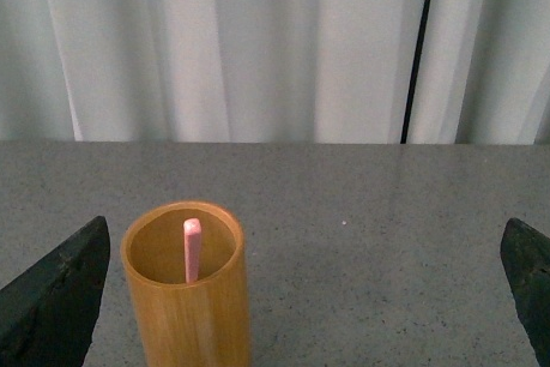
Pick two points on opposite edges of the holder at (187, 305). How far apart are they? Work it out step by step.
Physical span ~ 7.8 cm
Opposite edges: (133, 307), (249, 299)
Apparent span = sqrt((249 - 133)**2 + (307 - 299)**2) = 116 px
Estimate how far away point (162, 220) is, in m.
0.344
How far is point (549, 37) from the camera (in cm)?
57.2
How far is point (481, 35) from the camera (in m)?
0.610
